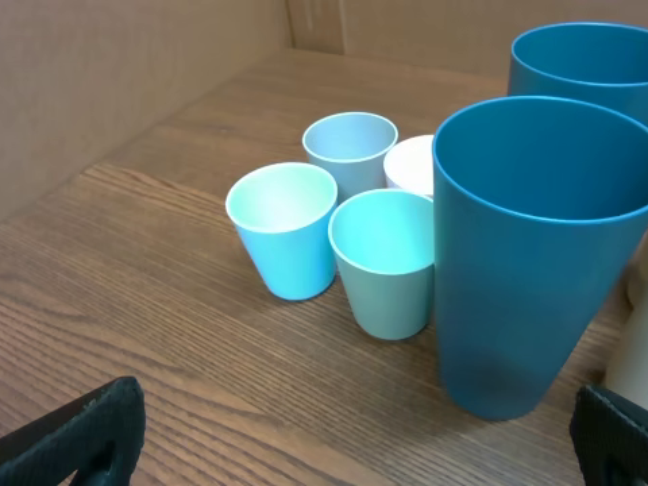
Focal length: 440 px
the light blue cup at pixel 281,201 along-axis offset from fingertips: 9.7 inches.
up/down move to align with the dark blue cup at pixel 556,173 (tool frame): Up by 0.3 inches.
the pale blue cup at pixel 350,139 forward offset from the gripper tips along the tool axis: 12.5 inches.
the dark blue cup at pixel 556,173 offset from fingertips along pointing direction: 5.5 inches.
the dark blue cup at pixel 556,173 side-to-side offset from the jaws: Right by 3.8 inches.
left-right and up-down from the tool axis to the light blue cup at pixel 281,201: Left by 2.4 inches / down by 1.8 inches.
